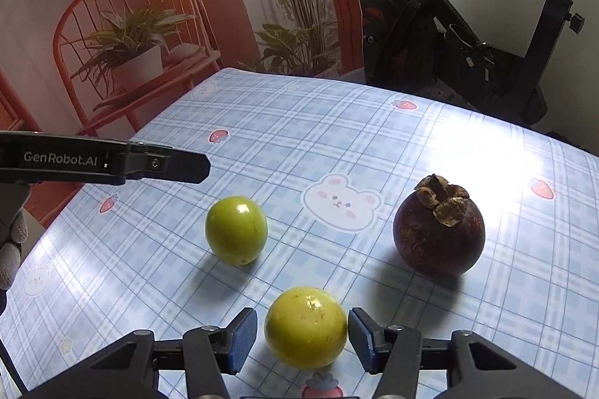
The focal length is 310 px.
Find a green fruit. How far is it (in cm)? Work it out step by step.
Position in the image: (237, 230)
Edges: (236, 195), (236, 266)
Size in pixels = 266 - 195 = 71 px
True size ≈ 5.0 cm
Distance = focal length * true size / size in pixels = 310 * 5.0 / 71 = 21.8 cm
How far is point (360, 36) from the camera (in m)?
0.909
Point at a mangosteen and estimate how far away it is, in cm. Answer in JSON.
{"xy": [439, 230], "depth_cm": 16.0}
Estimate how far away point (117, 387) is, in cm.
5.5
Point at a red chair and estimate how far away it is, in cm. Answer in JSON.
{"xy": [170, 73], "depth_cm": 70.6}
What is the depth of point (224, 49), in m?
0.745
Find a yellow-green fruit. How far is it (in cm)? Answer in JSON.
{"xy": [306, 328], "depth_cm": 15.2}
